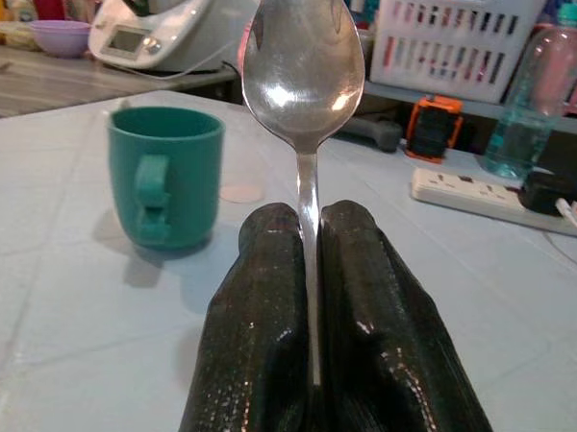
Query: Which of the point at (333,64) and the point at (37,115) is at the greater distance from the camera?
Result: point at (37,115)
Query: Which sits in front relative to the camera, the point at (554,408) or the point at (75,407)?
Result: point at (75,407)
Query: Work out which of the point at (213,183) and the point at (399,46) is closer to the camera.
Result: point at (213,183)
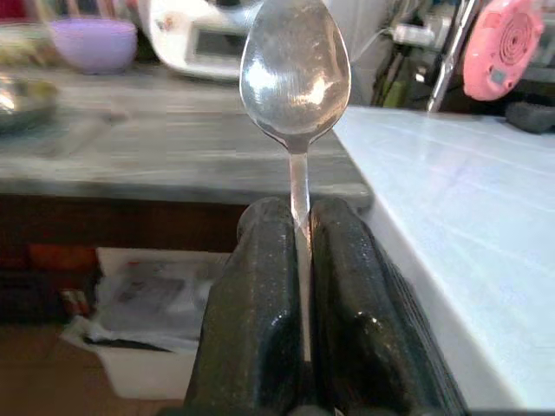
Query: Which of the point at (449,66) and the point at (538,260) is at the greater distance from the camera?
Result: point at (449,66)
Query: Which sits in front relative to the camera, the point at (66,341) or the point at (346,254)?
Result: point at (346,254)
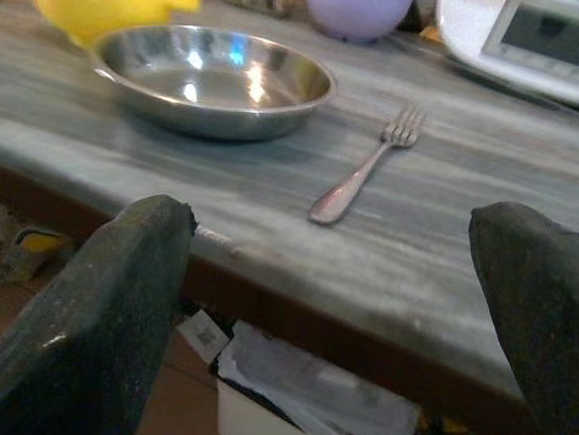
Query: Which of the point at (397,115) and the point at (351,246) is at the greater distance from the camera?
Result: point at (397,115)
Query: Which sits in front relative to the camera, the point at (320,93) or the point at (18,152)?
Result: point at (18,152)
